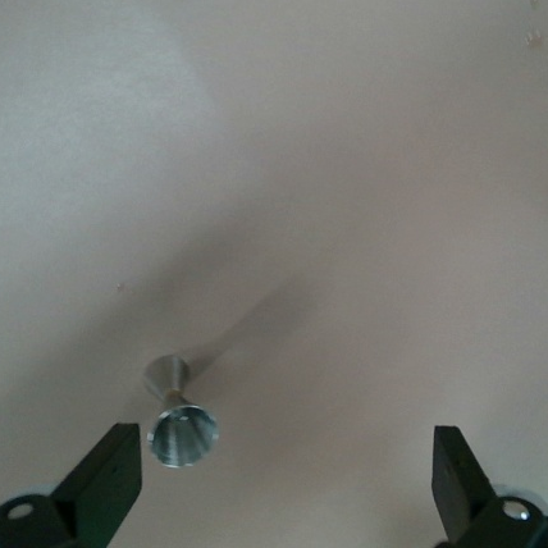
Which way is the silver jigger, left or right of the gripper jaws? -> left
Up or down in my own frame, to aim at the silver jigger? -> down
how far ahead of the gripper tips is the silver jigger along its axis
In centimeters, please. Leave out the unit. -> 19.1
